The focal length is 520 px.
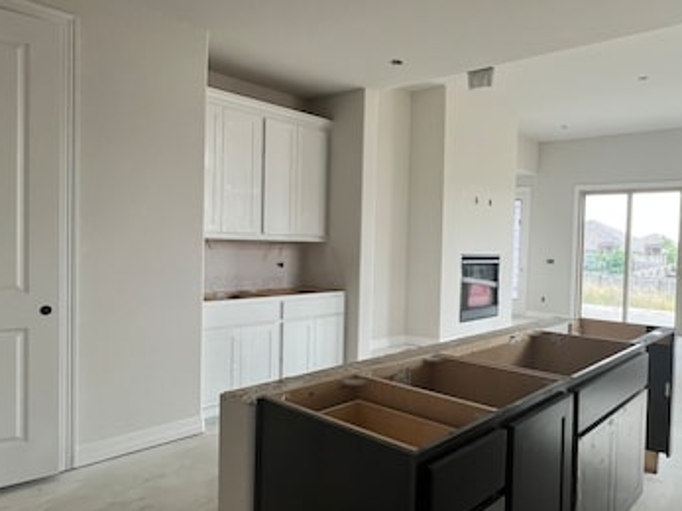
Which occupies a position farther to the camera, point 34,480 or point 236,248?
point 236,248

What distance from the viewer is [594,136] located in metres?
7.46

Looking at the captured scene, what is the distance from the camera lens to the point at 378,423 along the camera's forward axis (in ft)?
5.43

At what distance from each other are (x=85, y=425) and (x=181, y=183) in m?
1.49

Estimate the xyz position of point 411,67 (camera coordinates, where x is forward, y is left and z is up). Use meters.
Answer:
(4.04, -0.58, 1.45)

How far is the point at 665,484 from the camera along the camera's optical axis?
8.46ft

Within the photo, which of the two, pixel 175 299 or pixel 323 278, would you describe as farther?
pixel 323 278

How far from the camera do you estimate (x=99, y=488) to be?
2.96 metres

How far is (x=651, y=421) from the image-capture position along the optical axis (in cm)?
269

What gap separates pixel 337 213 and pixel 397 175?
125 cm

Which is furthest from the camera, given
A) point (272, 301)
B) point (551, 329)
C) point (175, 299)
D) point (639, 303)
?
point (639, 303)

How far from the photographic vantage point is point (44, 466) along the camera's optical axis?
3.07 metres

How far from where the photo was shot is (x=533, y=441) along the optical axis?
57.3 inches

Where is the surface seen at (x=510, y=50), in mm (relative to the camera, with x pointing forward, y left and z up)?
(3463, -1178, 1413)

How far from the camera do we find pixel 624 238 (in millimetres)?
7242

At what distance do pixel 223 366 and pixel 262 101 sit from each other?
224 centimetres

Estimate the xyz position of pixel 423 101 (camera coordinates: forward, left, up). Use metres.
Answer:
(5.73, -0.95, 1.70)

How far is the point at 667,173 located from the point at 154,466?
7042mm

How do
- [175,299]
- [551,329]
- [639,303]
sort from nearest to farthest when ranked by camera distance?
[551,329] < [175,299] < [639,303]

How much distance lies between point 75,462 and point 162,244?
50.6 inches

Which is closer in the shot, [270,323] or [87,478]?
[87,478]

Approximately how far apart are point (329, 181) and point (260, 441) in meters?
3.58

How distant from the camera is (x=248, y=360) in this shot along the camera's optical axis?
13.5 feet
